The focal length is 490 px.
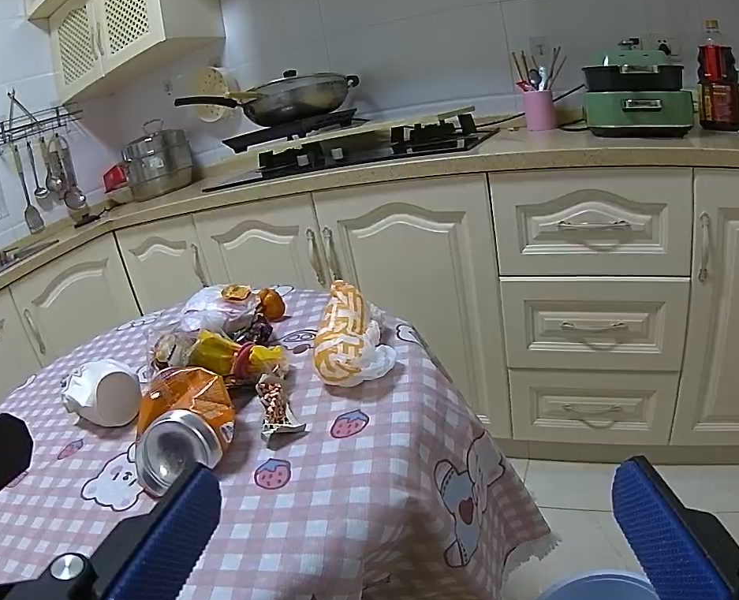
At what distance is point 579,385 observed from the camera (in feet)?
3.343

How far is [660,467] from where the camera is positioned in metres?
1.008

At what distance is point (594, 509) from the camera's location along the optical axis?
3.191ft

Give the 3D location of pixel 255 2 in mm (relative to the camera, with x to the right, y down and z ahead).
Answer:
(-439, -1082, 1508)

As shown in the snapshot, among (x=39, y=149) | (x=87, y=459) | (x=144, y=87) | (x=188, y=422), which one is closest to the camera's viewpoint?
(x=188, y=422)

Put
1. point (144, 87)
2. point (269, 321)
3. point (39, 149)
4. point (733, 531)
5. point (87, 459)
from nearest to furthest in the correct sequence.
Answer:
1. point (87, 459)
2. point (269, 321)
3. point (733, 531)
4. point (39, 149)
5. point (144, 87)

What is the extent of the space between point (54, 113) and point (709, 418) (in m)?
2.546

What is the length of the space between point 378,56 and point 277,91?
1.310ft

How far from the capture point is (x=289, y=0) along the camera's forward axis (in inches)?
57.33

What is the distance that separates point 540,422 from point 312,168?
82.0 centimetres

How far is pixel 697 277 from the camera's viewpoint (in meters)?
0.802

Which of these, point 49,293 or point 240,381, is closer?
point 240,381

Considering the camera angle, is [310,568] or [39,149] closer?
[310,568]

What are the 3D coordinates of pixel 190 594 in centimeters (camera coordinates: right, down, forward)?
(-10.3, 15.9, 21.9)

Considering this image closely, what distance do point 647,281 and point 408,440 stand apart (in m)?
0.762

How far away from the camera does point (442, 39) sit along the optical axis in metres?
1.323

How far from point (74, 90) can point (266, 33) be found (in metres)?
0.879

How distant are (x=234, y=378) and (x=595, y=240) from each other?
742 mm

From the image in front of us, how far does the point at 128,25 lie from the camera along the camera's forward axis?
1.398m

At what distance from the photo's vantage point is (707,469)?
3.125 feet

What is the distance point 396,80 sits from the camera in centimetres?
143.9

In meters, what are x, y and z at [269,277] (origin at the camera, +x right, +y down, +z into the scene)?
(-0.261, -0.059, 1.252)

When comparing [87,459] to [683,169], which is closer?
[87,459]
